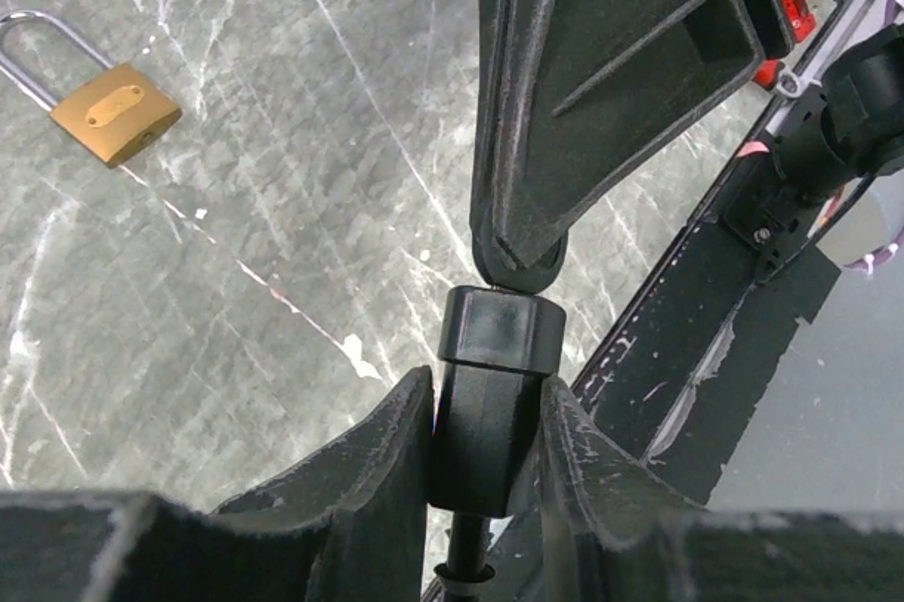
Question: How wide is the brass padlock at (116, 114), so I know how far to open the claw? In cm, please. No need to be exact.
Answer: Somewhere near 5 centimetres.

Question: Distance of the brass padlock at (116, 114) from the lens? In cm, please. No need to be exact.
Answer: It's about 38 centimetres away.

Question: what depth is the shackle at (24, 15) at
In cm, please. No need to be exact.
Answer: Its depth is about 40 centimetres.

